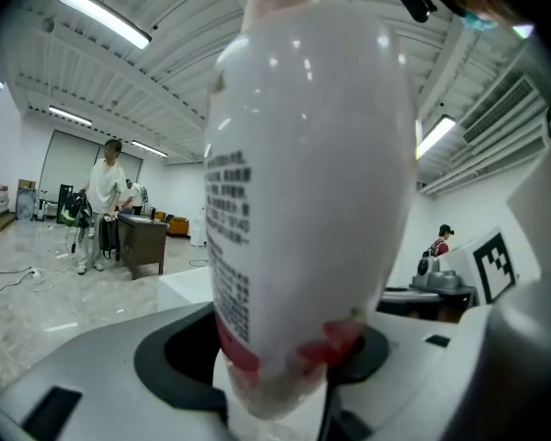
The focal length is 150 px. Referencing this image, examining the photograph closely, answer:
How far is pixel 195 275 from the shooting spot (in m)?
1.006

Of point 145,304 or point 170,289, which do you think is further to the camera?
point 145,304

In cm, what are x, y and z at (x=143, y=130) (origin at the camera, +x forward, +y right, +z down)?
(276.8, -345.7, -248.6)

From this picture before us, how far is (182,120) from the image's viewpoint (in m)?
2.611

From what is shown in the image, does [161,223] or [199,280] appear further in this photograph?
[161,223]

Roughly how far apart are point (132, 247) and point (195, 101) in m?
2.634

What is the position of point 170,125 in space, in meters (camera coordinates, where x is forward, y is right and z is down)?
(2.805, -2.537, -2.389)

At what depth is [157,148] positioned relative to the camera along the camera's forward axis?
372.8cm

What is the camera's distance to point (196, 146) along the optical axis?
3963 mm

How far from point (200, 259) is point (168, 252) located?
0.770m

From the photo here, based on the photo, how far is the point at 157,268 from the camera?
1904 millimetres

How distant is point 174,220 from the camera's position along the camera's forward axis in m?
4.183

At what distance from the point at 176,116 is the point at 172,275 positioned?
11.230 ft

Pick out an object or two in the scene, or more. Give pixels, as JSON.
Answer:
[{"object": "bottle", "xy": [315, 203]}]

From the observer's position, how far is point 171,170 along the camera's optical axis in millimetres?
4966

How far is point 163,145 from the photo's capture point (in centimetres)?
346.6

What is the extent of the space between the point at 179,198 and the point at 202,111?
3513mm

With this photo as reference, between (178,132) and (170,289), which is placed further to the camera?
(178,132)
